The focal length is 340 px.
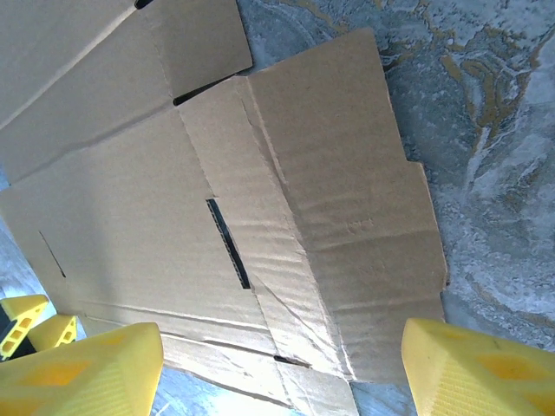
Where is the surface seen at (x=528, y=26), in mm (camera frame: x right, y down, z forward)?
(71, -52, 96)

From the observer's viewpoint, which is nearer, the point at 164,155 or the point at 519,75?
the point at 519,75

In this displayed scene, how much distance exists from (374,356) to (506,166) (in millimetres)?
113

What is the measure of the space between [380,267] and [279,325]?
8.4 cm

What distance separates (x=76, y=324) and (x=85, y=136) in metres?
0.278

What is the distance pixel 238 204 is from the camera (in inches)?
7.30

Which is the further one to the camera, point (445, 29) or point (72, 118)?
point (72, 118)

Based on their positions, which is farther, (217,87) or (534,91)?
(217,87)

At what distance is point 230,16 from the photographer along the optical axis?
0.484ft

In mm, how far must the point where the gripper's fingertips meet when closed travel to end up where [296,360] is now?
131

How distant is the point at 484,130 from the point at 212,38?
4.79 inches

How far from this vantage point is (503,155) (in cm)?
11.1

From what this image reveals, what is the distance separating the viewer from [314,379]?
207 millimetres

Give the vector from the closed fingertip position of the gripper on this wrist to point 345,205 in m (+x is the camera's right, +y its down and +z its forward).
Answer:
(0.028, -0.037, 0.056)

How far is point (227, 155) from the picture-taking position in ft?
0.579

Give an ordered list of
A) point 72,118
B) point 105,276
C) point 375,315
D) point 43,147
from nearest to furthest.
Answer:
1. point 375,315
2. point 72,118
3. point 43,147
4. point 105,276

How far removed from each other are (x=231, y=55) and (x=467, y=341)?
0.468 ft

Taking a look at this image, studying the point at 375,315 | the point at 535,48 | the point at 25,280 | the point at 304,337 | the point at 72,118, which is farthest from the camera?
the point at 25,280

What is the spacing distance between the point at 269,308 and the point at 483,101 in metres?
0.155

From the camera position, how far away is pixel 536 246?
115 millimetres

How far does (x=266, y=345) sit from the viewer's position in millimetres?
222

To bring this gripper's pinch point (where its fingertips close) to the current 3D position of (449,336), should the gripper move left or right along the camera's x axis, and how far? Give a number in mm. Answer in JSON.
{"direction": "right", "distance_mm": 39}

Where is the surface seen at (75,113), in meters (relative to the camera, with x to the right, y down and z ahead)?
(-0.149, -0.070, 0.247)

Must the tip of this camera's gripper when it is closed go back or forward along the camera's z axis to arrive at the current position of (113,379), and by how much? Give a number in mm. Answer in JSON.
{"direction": "back", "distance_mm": 24}

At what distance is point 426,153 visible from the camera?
12.4 centimetres

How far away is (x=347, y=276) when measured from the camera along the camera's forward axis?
164 mm

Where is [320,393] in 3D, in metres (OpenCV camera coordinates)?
(0.026, 0.115, 0.209)
